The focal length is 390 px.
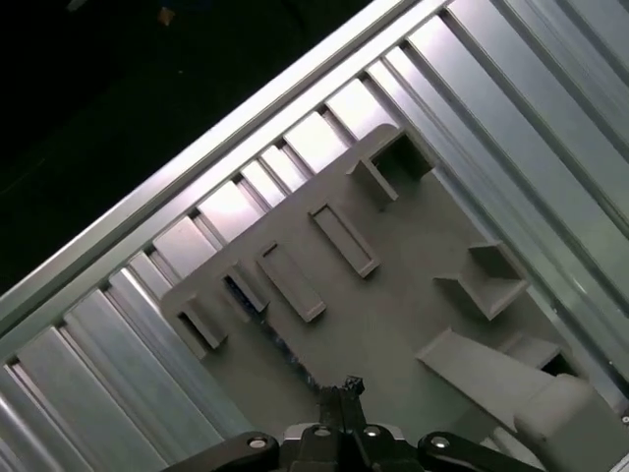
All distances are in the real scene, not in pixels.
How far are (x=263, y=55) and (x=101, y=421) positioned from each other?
1024 millimetres

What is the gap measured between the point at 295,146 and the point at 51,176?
1.01 meters

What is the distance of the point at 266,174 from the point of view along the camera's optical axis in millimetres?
278

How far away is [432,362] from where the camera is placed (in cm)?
24.7

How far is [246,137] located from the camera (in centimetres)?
28.0

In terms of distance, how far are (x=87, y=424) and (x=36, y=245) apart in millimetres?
954

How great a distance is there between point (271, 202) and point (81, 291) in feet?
0.48

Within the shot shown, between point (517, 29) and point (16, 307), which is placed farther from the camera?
point (517, 29)

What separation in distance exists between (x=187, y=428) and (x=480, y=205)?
0.851 ft

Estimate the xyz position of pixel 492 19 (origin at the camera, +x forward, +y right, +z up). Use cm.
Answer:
(29.0, 13.5, 16.7)

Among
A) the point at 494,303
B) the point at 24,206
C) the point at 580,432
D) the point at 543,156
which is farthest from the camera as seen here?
the point at 24,206

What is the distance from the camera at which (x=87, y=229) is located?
26.8 centimetres

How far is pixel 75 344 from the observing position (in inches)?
10.44

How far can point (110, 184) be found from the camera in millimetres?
1030

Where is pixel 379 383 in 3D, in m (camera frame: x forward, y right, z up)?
(0.267, 0.046, -0.098)

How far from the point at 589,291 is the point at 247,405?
0.853ft

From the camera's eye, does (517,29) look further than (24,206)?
No

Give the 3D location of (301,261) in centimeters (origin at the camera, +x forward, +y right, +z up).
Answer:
(26.7, -0.8, -1.3)

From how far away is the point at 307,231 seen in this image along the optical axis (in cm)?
26.8

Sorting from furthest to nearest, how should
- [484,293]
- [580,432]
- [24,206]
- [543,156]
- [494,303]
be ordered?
1. [24,206]
2. [543,156]
3. [484,293]
4. [494,303]
5. [580,432]

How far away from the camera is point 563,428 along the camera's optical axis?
132 mm

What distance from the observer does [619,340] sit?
0.28 metres

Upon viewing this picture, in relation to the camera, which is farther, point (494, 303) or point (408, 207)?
point (408, 207)
